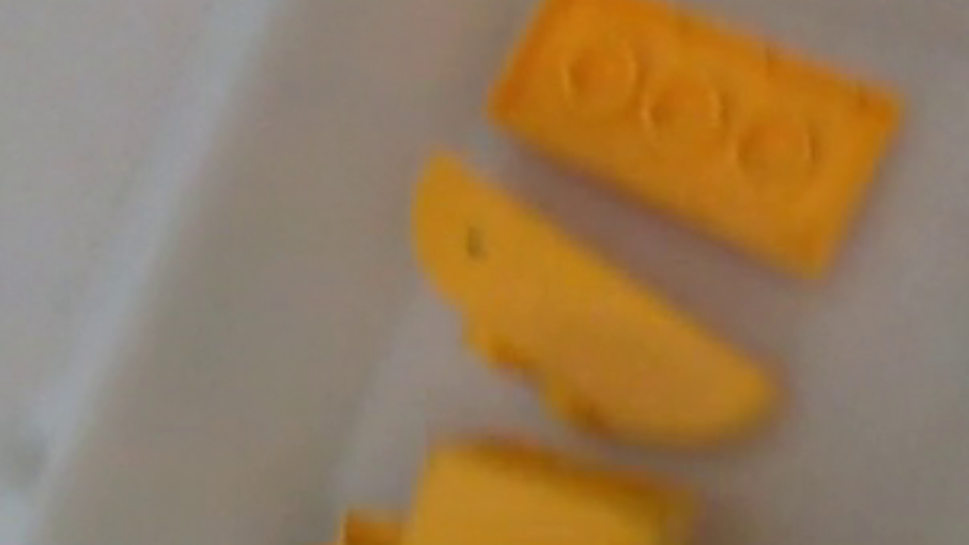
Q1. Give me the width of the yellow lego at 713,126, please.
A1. 3.2 centimeters

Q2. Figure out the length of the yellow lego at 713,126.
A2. 6.2 centimeters

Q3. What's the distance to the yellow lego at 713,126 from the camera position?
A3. 20.4 centimeters

